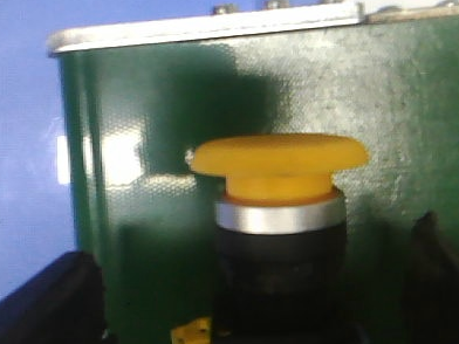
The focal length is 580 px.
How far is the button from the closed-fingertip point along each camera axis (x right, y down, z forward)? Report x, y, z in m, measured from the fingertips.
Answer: (0.006, -0.015, -0.009)
